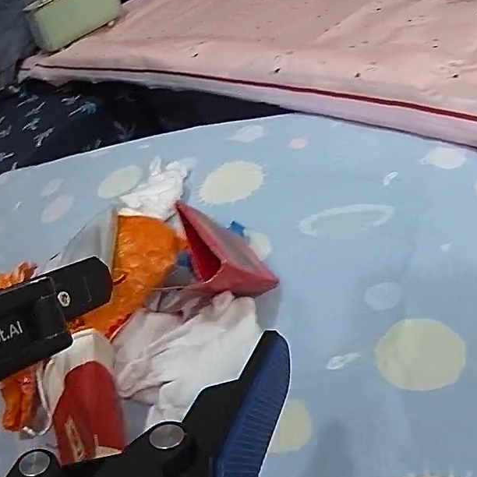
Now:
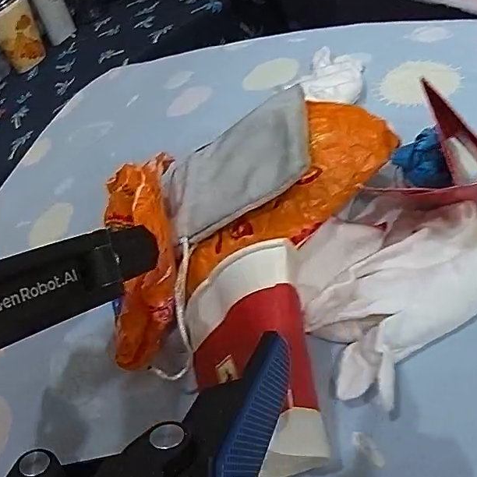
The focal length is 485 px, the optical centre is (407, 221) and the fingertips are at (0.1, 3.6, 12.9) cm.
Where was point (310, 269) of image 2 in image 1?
[128, 349]
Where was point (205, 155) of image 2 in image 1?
[53, 264]
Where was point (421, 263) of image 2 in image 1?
[195, 341]
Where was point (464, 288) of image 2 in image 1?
[224, 359]
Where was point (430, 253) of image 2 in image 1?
[203, 333]
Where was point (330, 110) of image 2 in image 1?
[134, 224]
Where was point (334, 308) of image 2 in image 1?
[138, 378]
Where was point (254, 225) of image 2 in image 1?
[85, 318]
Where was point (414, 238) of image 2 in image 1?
[191, 322]
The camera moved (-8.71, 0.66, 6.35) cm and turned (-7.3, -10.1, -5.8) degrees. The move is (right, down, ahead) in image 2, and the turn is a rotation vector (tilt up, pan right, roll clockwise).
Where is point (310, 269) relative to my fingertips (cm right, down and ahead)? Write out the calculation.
Match in image 1: (128, 349)
Lens distortion: too large to triangulate
Depth by eye ≈ 23.7 cm
Right of the camera = (x − centre x) × depth ÷ focal length = (310 − 407) × 23.7 ÷ 485 = -4.7 cm
Down from the camera = (y − centre y) × depth ÷ focal length = (269 − 221) × 23.7 ÷ 485 = 2.3 cm
From the fingertips = (right, down, depth) − fingertips = (-4.7, 2.3, 23.7) − (0.1, 3.6, 12.9) = (-4.8, -1.3, 10.8) cm
Between the fingers? no
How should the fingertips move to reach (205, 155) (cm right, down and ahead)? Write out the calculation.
Match in image 1: (53, 264)
Lens distortion: too large to triangulate
Depth by eye ≈ 25.9 cm
Right of the camera ≈ -11.6 cm
Down from the camera ≈ -3.8 cm
From the fingertips = (right, down, depth) − fingertips = (-11.6, -3.8, 25.9) − (0.1, 3.6, 12.9) = (-11.7, -7.4, 13.0) cm
Between the fingers? no
